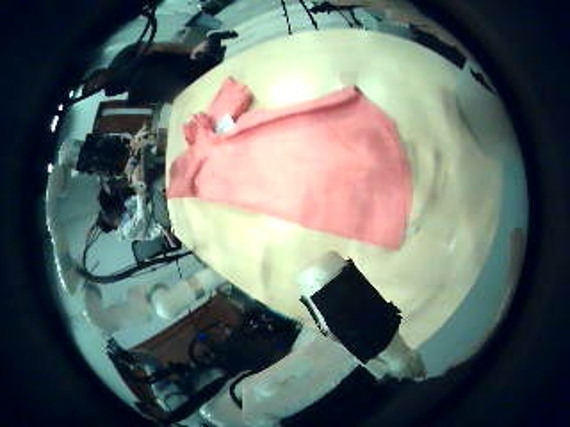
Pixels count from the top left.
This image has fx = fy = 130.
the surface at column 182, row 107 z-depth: 40cm
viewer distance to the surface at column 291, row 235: 27cm
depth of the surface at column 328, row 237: 24cm
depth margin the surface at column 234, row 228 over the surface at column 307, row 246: 10cm
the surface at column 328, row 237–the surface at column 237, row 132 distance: 27cm
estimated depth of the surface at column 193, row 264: 196cm
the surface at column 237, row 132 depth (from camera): 24cm
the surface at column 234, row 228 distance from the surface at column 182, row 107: 58cm
